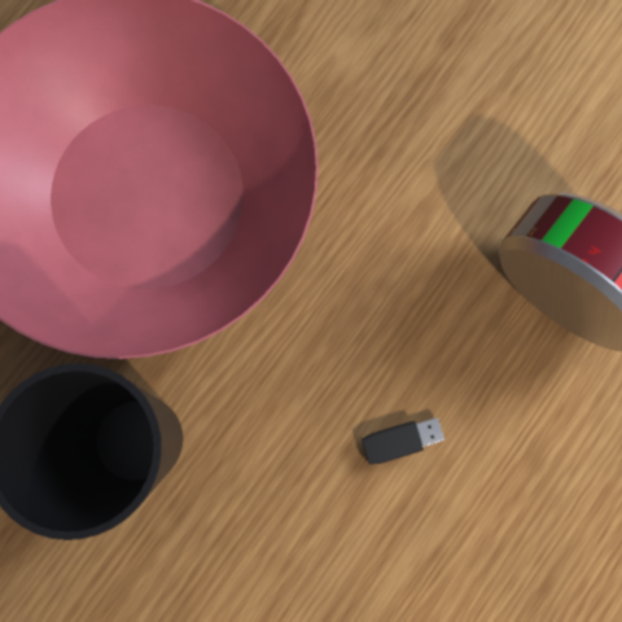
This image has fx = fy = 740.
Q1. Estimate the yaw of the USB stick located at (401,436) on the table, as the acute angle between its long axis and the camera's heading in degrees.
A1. 74 degrees.

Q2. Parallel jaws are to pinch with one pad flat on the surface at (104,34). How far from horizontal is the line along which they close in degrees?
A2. 39 degrees.

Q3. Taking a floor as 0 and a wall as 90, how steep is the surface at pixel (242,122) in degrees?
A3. 44 degrees.

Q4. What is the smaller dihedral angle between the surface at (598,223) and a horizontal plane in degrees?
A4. 23 degrees.

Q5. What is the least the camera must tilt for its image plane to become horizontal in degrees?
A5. 8 degrees.

